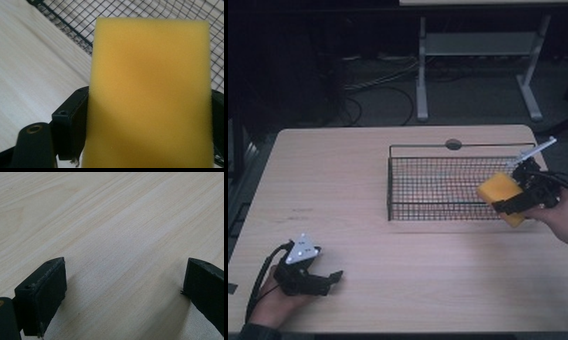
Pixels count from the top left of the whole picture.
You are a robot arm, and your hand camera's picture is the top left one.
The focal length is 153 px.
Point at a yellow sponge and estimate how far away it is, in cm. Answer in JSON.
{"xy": [150, 92], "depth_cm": 7.5}
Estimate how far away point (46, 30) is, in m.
0.250
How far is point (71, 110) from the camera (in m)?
0.063
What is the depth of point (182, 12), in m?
0.258
